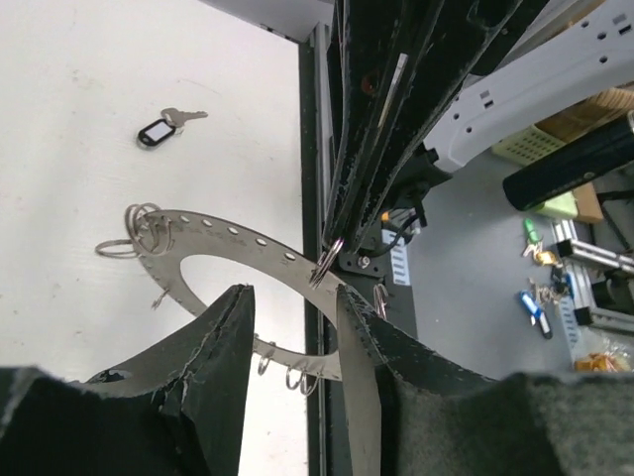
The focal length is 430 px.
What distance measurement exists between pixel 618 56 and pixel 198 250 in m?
0.37

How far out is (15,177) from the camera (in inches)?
13.99

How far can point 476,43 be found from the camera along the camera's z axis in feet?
0.35

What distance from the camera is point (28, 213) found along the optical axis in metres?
0.35

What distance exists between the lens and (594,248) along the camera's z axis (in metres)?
0.83

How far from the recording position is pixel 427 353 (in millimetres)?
88

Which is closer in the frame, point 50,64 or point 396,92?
point 396,92

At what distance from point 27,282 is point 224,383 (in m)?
0.32

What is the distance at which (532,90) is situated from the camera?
38.8 centimetres

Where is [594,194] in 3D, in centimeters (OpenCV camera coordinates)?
(184.5, -28.6, 291.6)

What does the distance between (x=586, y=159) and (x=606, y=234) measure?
112.04 inches

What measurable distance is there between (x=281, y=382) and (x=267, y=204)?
19.2 cm

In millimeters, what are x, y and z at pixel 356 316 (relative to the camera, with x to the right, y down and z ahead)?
(10, 20, 109)

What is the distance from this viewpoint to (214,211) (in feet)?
1.47

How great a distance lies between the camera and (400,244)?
0.58 meters

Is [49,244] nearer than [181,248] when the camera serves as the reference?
No

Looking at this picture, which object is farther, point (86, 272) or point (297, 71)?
point (297, 71)
